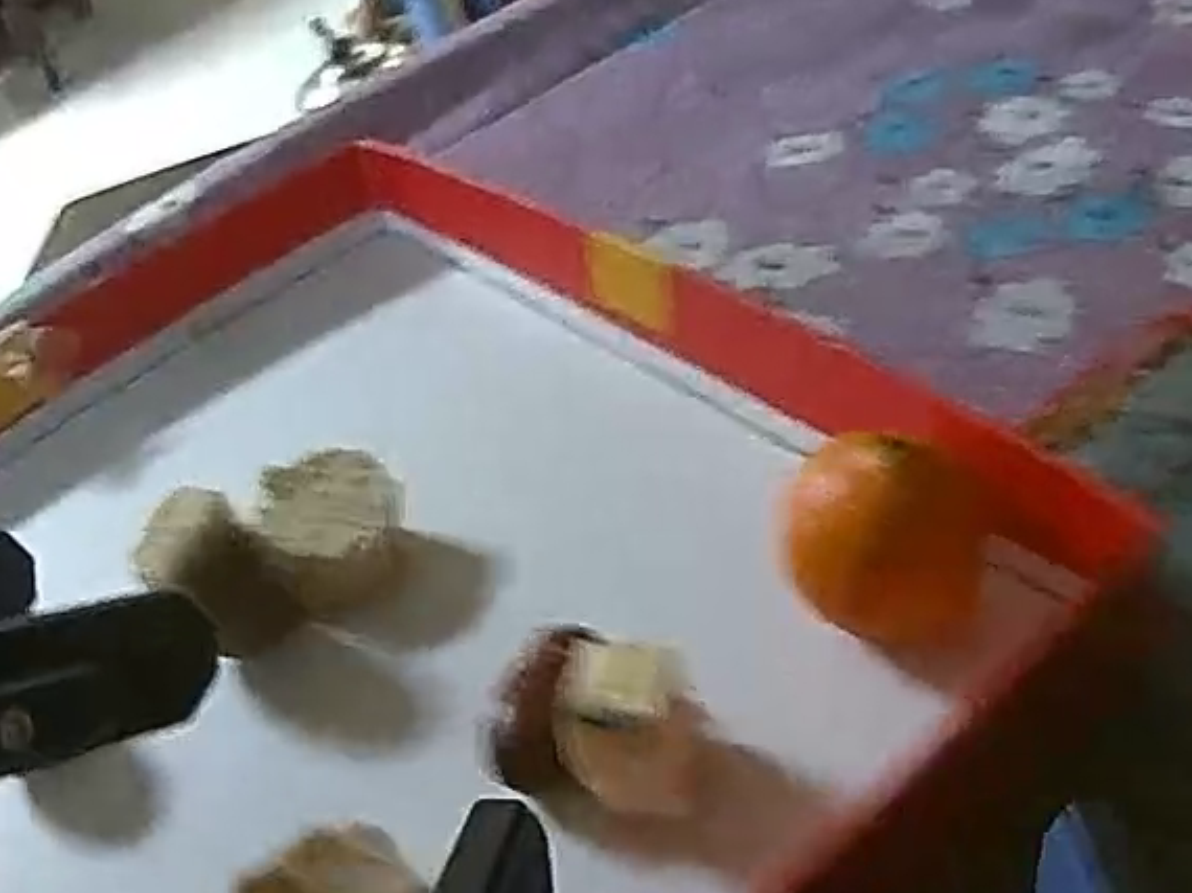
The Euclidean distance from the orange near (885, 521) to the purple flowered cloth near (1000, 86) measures 8 inches.
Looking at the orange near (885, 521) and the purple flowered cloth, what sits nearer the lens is the orange.
